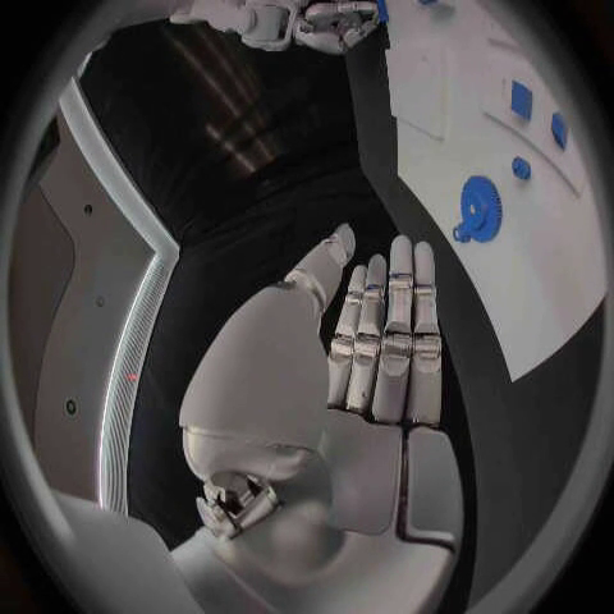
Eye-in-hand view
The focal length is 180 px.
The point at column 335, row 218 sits one hundred twelve centimetres from the camera.
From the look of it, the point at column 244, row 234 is one hundred thirty-two centimetres from the camera.
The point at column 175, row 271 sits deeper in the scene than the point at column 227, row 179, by twenty-nine centimetres.
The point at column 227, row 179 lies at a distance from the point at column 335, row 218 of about ninety-two centimetres.
